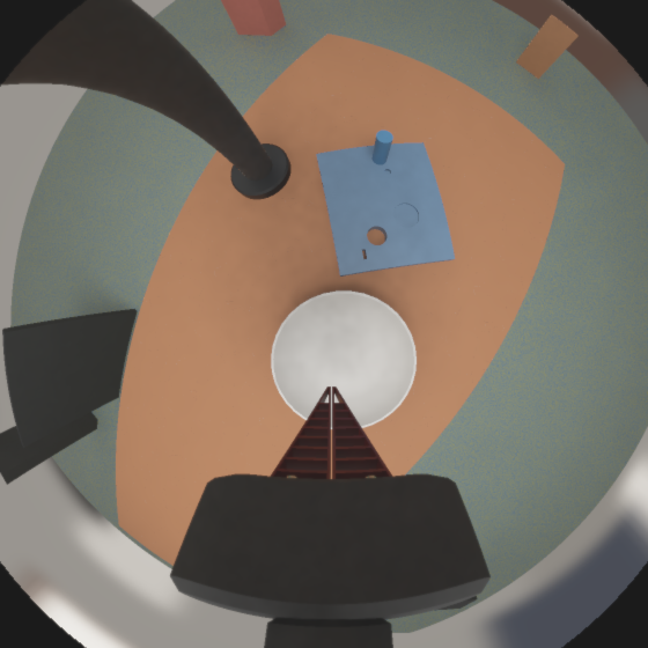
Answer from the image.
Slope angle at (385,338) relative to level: 37°
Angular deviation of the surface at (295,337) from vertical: 46°
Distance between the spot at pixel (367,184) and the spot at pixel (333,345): 22.4 cm
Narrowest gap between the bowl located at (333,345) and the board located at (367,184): 3.1 cm
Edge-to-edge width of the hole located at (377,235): 2.6 cm
